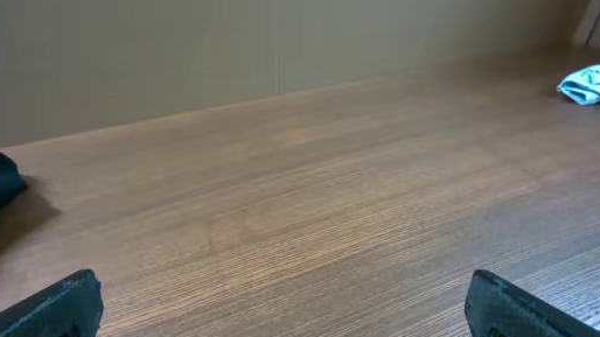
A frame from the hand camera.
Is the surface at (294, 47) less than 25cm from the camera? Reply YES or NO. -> NO
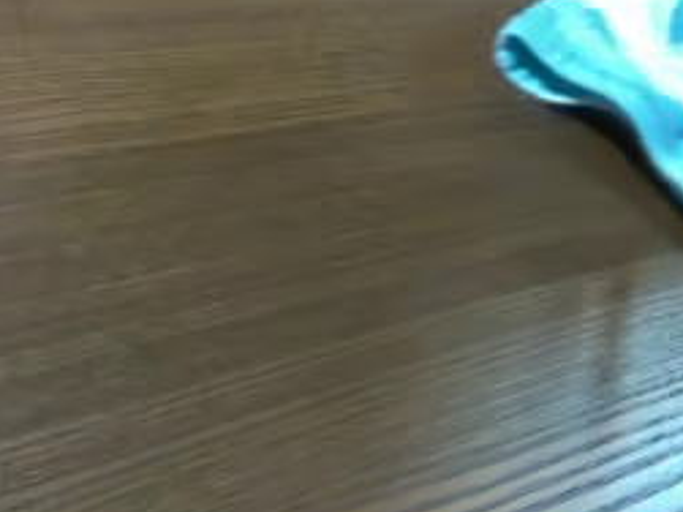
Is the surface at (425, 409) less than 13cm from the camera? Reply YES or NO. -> NO
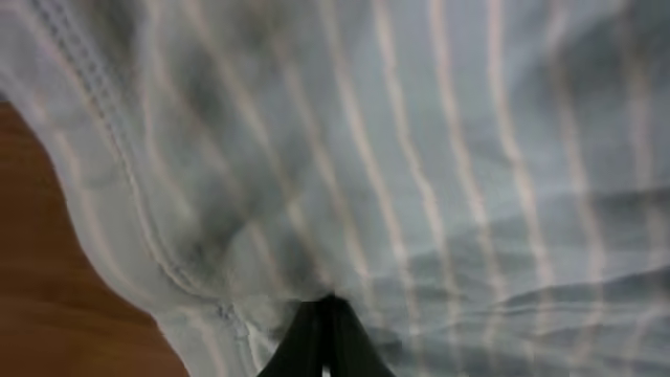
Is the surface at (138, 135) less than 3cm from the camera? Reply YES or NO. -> NO
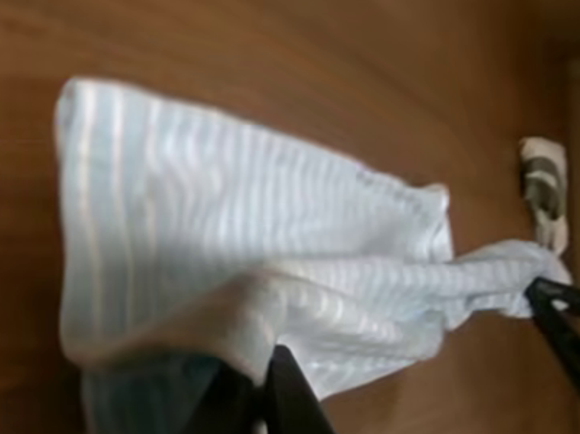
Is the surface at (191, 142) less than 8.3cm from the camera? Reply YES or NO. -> NO
